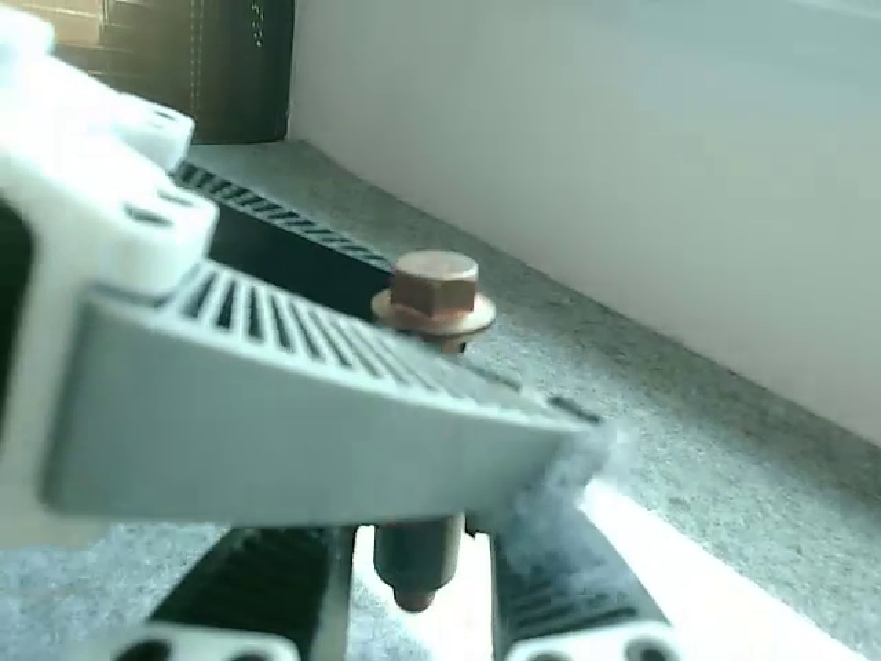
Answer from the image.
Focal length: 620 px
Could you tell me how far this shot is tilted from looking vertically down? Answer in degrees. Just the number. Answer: 60
